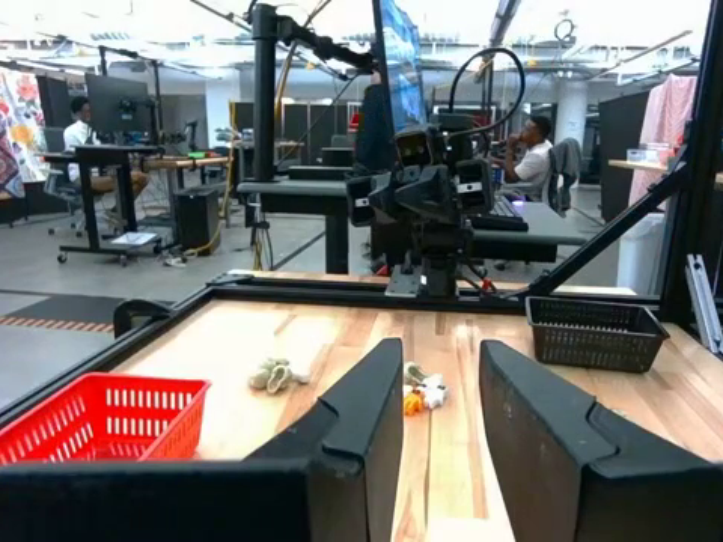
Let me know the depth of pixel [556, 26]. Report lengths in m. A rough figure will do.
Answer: Approximately 4.4 m.
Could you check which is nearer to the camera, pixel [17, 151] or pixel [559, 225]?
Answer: It looks like pixel [559, 225] is nearer.
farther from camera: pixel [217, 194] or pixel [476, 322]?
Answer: Pixel [217, 194] is deeper.
